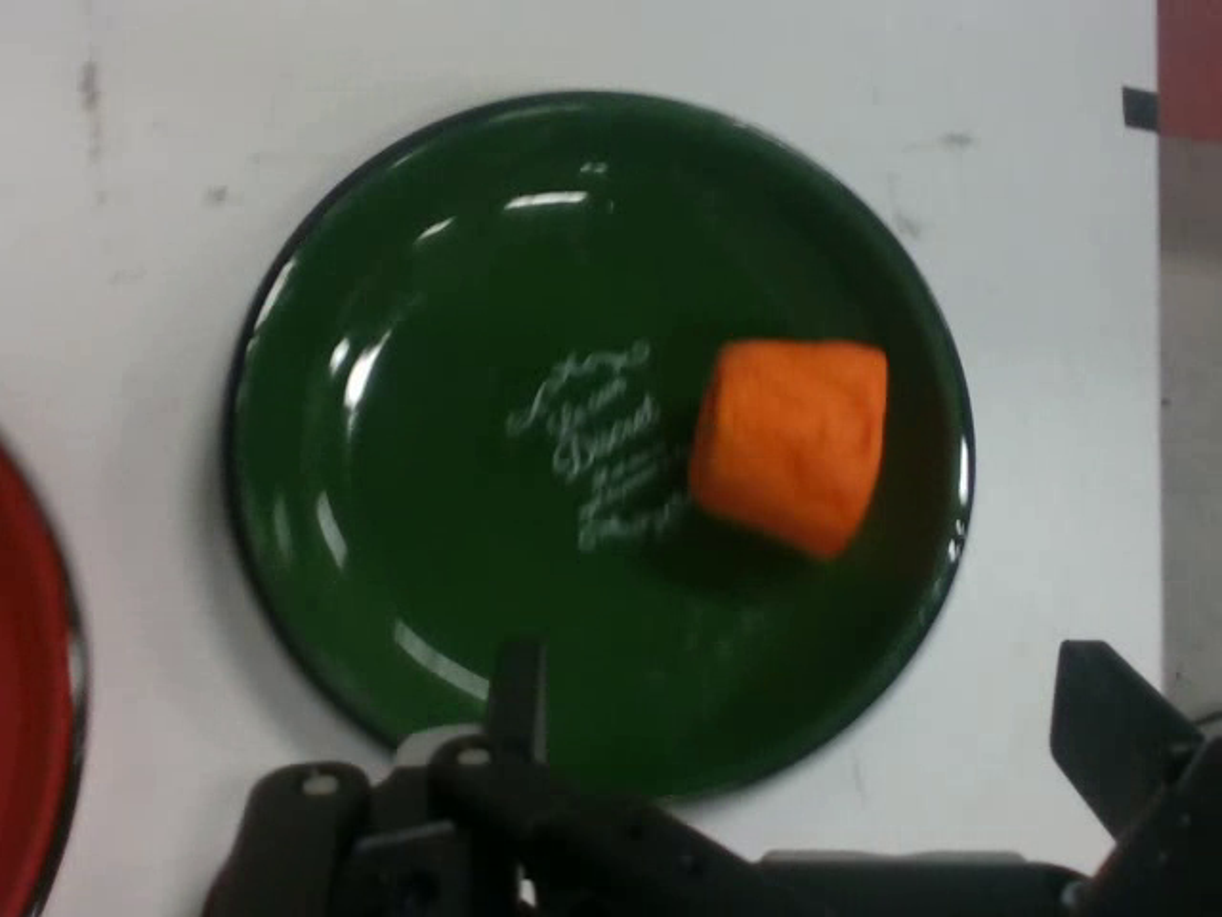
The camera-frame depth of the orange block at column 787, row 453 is 33.9cm.
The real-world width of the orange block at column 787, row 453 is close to 5.5cm.
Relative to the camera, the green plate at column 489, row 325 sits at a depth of 38.0cm.
